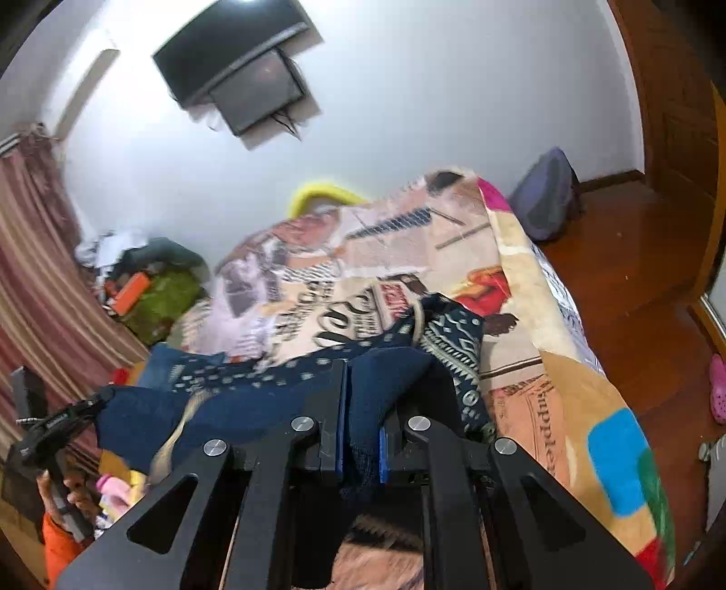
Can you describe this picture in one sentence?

A gripper holds part of a dark navy garment over a bed with a colourful printed cover, in a bedroom with a screen on the wall and a reddish-brown floor.

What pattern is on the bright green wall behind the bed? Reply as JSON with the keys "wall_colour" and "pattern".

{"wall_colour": "white or pale grey, not bright green", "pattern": "none, it is plain"}

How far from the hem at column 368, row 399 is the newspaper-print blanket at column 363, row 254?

529 millimetres

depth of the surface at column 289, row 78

900 millimetres

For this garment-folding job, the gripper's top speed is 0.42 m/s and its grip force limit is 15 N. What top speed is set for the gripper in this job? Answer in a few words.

0.42 m/s

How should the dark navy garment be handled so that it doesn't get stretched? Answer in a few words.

Grip the fabric gently, without tugging.

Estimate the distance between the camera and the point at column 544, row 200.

978 millimetres

